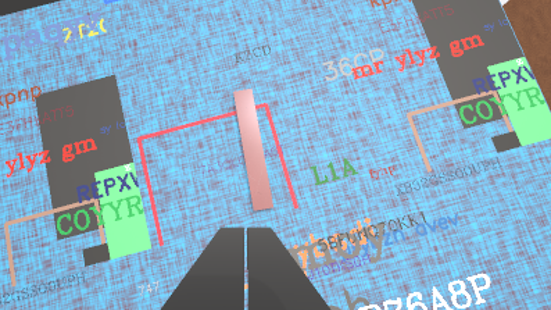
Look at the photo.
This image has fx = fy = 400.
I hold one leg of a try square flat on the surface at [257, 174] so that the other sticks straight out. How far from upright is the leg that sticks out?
roughly 0 deg
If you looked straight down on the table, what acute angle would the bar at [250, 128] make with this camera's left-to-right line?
roughly 80 deg
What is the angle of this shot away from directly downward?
roughly 9 deg
